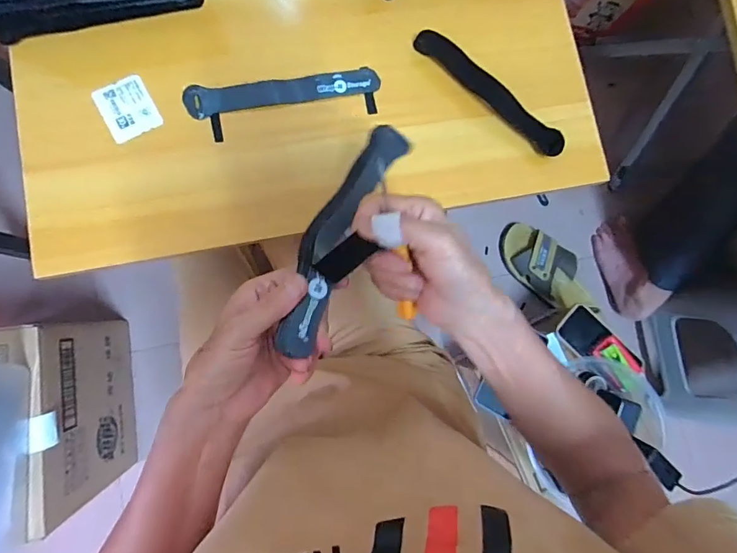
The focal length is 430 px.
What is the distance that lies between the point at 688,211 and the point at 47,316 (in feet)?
4.359

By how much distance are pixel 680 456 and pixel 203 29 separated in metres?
1.214

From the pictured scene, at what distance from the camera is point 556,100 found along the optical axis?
46.7 centimetres

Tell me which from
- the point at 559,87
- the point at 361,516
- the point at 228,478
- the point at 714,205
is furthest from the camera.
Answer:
the point at 714,205

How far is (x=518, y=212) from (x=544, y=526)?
0.846 m

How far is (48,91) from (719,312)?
1073mm

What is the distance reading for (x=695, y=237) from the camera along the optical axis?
844 millimetres

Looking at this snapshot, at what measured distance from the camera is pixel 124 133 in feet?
1.362

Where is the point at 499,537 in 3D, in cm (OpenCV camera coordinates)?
(6.6, 13.2, 22.5)

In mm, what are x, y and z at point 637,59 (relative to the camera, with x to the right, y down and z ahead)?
(651, -528, 1013)

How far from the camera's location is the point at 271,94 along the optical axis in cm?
43.6

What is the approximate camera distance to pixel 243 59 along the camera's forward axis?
1.443 feet

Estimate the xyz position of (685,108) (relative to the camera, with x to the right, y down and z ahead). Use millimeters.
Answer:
(609, -325, 810)

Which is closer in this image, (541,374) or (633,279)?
(541,374)

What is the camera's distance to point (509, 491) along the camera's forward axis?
0.264 metres

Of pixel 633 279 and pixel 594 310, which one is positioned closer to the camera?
pixel 594 310

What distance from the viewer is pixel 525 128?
461 mm

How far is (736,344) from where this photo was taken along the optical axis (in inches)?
30.50

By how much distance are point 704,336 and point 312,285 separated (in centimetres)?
88.5

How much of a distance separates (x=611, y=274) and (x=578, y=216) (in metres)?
0.150

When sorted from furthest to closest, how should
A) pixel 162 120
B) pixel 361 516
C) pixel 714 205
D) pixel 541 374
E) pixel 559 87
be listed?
pixel 714 205, pixel 559 87, pixel 162 120, pixel 541 374, pixel 361 516

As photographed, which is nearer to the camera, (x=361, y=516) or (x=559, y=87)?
(x=361, y=516)

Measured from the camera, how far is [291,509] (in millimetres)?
260
